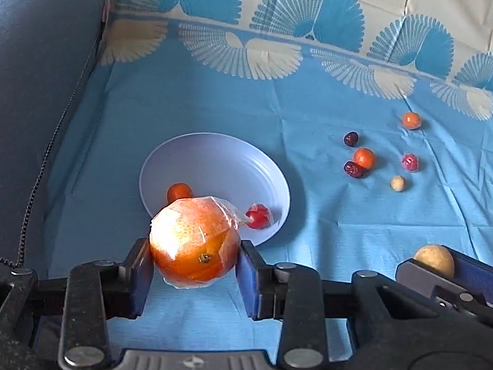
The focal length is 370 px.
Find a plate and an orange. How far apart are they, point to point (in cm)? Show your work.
Plate: at (219, 165), depth: about 50.8 cm
Orange: at (194, 242), depth: about 13.0 cm
Difference across the image: about 3.8 cm
Depth difference = 50.8 - 13.0 = 37.8 cm
Total distance = sqrt(difference across the image^2 + depth difference^2) = sqrt(3.8^2 + 37.8^2) = 38.0 cm
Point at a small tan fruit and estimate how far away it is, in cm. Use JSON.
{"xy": [433, 256], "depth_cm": 16.0}
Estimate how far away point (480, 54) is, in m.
0.747
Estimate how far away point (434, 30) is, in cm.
72.7
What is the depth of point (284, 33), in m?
0.754
